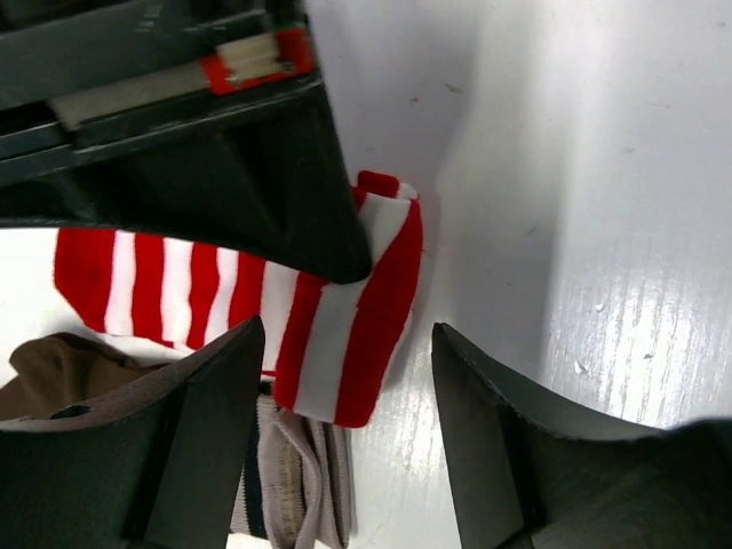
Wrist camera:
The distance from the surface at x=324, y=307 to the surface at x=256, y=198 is 5 cm.
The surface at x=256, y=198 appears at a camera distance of 11 cm.
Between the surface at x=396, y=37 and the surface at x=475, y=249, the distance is 8 cm.
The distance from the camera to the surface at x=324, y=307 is 15 cm.
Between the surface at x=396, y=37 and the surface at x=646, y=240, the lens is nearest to the surface at x=646, y=240.
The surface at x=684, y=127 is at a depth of 14 cm.
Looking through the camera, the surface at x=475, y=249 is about 16 cm away.
